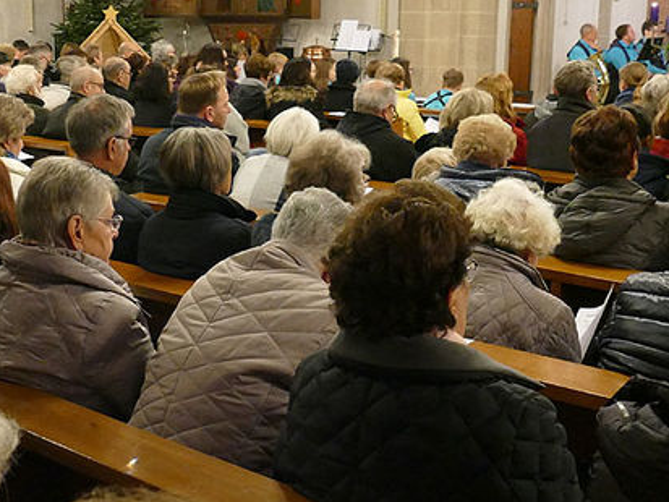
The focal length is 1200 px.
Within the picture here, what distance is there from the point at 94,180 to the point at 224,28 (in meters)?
14.5

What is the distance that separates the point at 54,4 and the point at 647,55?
8.14 metres

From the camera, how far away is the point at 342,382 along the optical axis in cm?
239

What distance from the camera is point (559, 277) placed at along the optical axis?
4798mm

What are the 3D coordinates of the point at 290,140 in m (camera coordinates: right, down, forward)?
(-0.21, -0.54, 5.85)

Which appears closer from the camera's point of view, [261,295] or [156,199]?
[261,295]

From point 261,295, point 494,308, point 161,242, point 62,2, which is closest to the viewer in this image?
point 261,295

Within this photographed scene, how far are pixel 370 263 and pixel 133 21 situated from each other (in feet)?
49.7

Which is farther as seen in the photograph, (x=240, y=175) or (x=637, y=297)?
(x=240, y=175)

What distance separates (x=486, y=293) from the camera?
12.3 ft

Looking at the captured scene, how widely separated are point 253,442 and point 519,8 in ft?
53.2

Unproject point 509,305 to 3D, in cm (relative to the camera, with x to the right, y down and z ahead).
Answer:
(53, 17, 373)

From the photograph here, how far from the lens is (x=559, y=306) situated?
381 cm

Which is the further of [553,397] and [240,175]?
[240,175]

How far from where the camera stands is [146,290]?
4363 mm

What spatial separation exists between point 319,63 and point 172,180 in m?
11.9

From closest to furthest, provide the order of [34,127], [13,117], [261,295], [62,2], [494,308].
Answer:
[261,295]
[494,308]
[13,117]
[34,127]
[62,2]

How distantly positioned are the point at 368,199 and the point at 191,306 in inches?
28.6

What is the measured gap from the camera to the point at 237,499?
8.04ft

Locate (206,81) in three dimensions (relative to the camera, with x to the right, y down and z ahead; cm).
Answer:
(-71, -93, 660)

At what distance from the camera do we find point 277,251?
318 centimetres

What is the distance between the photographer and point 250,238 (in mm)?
4483

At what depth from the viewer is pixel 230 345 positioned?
2.98 metres
